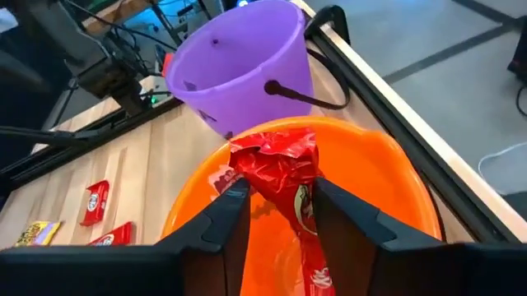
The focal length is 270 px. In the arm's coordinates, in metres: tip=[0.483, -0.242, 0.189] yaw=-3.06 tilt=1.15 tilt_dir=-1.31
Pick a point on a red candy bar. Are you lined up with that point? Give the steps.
Red candy bar: at (284, 177)
Spot straight below the gripper: (288, 192)
Offset right in the picture ~ 0.001 m
Offset up in the picture ~ 0.002 m
Picture right, in the arm's axes = (cos(yaw), sin(yaw)) = (cos(-3.06), sin(-3.06)) = (-0.997, -0.082)
Picture up, in the arm's axes = (-sin(yaw), cos(yaw)) = (0.082, -0.997)
Move = offset right * picture right + offset up * picture up = 0.001 * (-0.997, -0.082) + 0.002 * (0.082, -0.997) = (-0.001, -0.002) m
Goal = tip + move = (0.483, -0.242) + (-0.001, -0.002) = (0.482, -0.244) m
Distance to move = sqrt((-0.001)**2 + (-0.002)**2) = 0.002 m
Lined up (within 0.02 m)? 0.002 < 0.02, so yes
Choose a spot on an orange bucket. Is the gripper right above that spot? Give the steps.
Orange bucket: at (387, 189)
Spot straight below the gripper: (288, 192)
Offset right in the picture ~ 0.046 m
Offset up in the picture ~ 0.032 m
Picture right, in the arm's axes = (cos(yaw), sin(yaw)) = (cos(-3.06), sin(-3.06)) = (-0.997, -0.082)
Picture up, in the arm's axes = (-sin(yaw), cos(yaw)) = (0.082, -0.997)
Move = offset right * picture right + offset up * picture up = 0.046 * (-0.997, -0.082) + 0.032 * (0.082, -0.997) = (-0.043, -0.036) m
Goal = tip + move = (0.483, -0.242) + (-0.043, -0.036) = (0.440, -0.278) m
Distance to move = sqrt((-0.043)**2 + (-0.036)**2) = 0.056 m
Lined up (within 0.02 m)? 0.056 >= 0.02, so no
